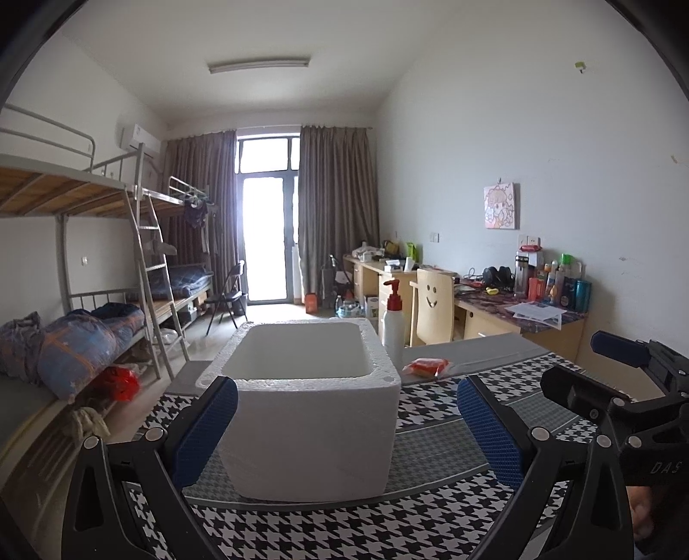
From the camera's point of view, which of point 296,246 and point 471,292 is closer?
point 471,292

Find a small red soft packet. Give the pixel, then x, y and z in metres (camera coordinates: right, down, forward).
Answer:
(426,366), at (0.161, 0.135, 0.509)

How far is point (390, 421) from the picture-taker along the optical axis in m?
0.208

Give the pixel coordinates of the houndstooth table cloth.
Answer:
(344, 530)

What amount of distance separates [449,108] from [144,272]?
8.878ft

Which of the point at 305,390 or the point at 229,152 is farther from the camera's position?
the point at 229,152

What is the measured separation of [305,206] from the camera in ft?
12.007

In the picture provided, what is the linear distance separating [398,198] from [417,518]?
3.329 m

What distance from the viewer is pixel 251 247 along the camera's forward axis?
376.9 cm

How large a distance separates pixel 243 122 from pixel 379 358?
4327 millimetres

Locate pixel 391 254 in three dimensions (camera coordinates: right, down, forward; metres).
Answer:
(0.538, -0.544, 3.150)

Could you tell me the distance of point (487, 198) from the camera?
1.565m

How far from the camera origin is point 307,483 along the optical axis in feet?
0.723

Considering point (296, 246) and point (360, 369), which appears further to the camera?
point (296, 246)

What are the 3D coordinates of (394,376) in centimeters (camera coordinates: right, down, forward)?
(4.0, 6.4, 21.4)

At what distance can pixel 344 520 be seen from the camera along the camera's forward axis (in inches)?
8.16

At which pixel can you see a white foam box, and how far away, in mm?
(310, 413), 198 mm

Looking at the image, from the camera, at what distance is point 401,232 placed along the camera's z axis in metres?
3.124

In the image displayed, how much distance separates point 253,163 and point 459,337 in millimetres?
3798

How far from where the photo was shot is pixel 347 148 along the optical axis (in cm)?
359.3
